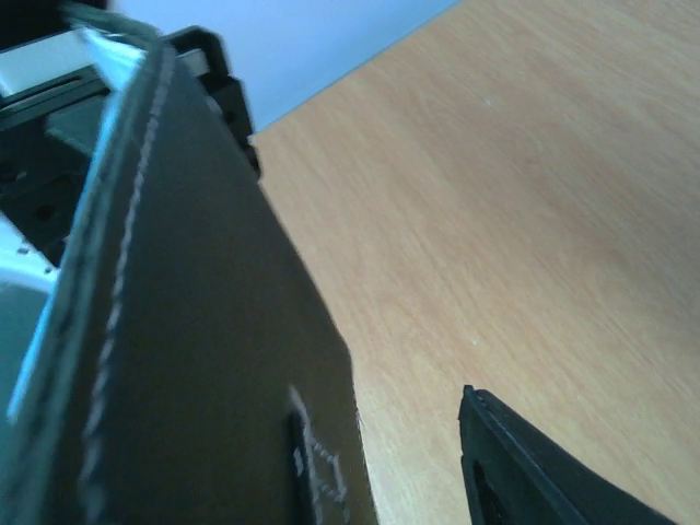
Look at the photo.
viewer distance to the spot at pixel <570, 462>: 0.06 meters.
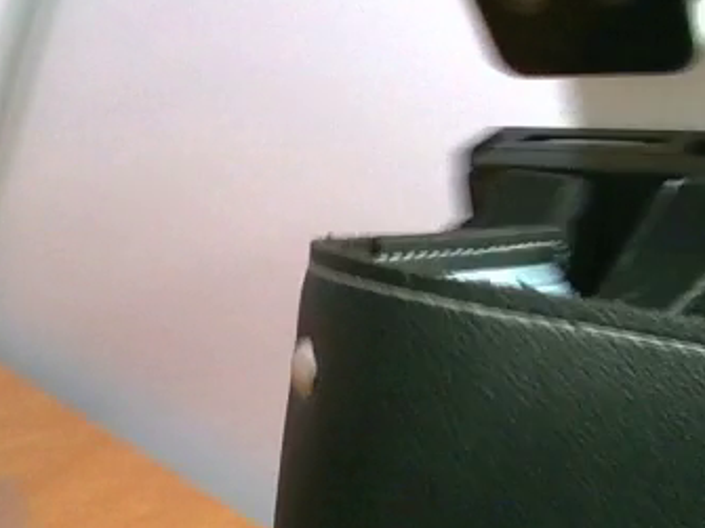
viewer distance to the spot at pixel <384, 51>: 0.74 meters.
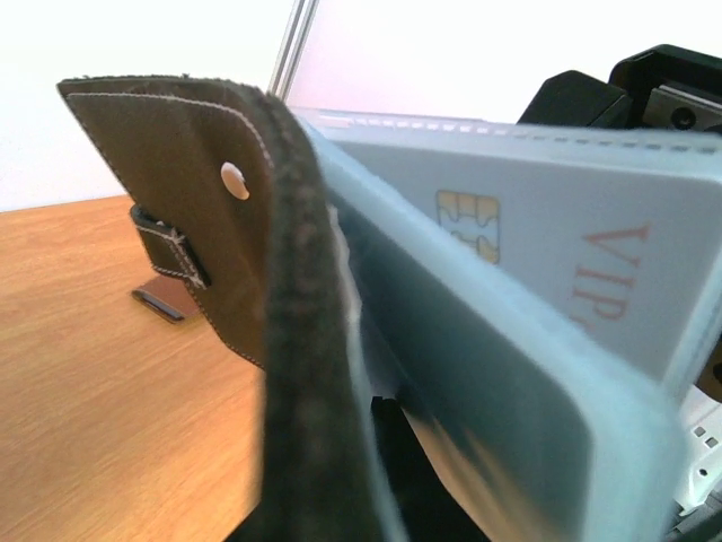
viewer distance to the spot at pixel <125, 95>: 0.09 meters.
